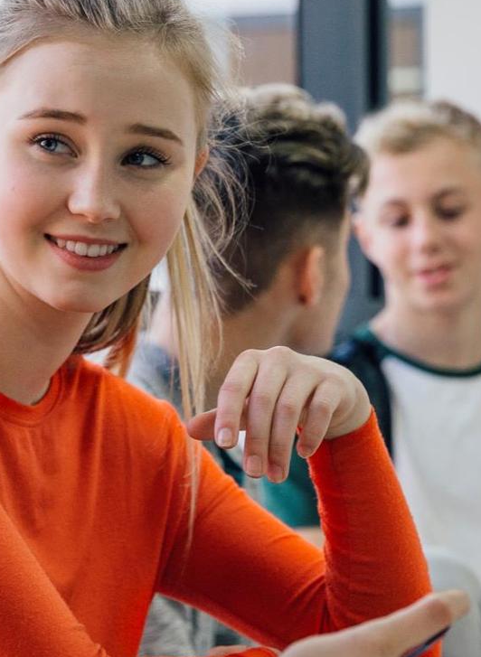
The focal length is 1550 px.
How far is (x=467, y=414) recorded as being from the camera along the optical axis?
2339 mm

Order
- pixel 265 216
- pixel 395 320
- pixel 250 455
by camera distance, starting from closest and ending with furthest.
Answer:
pixel 250 455 < pixel 265 216 < pixel 395 320

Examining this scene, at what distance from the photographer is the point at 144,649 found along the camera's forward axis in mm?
1443

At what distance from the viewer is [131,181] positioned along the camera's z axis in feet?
3.98

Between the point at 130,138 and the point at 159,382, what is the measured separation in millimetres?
424

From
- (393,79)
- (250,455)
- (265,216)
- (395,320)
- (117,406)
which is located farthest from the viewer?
(393,79)

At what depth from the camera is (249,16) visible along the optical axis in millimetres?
2903

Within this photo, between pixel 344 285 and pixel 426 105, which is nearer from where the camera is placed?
pixel 344 285

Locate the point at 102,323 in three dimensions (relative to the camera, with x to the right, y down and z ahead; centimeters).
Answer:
(-12, 0, 134)

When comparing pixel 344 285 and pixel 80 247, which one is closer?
pixel 80 247

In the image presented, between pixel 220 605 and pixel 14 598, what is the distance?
13.8 inches

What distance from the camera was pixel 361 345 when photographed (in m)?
2.36

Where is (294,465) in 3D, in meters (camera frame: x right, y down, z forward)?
(0.07, 0.18, 1.99)

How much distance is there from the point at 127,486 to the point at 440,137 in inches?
48.5

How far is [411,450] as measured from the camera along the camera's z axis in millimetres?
2289

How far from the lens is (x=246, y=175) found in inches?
66.4

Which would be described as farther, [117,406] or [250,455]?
[117,406]

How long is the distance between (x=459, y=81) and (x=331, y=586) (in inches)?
59.0

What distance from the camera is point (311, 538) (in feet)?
6.65

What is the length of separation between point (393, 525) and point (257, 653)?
0.15 m

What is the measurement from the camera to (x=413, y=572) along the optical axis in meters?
1.30

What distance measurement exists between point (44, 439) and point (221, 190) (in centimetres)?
41

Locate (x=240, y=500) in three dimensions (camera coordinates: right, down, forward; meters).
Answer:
(0.00, 0.15, 1.37)
